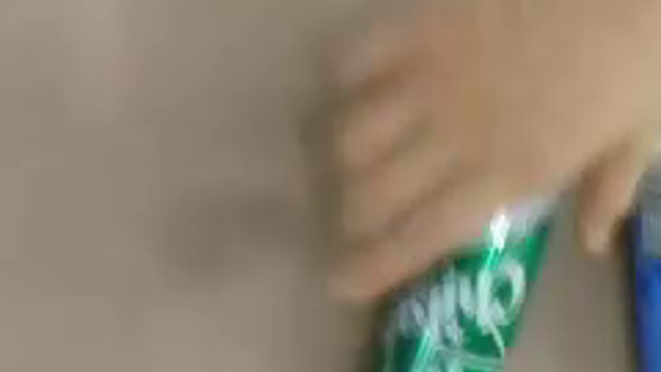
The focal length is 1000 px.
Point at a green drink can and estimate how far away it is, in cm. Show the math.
Position in the image: (450, 329)
Edges: (392, 306), (510, 346)
Apparent size = sqrt((510 - 392)**2 + (346 - 306)**2) = 125 px
Actual size ~ 5.1 cm
Distance from the camera = focal length * actual size / apparent size = 1000 * 5.1 / 125 = 40.8 cm
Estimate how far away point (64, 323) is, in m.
0.365
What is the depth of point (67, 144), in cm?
35.0
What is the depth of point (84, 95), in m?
0.349
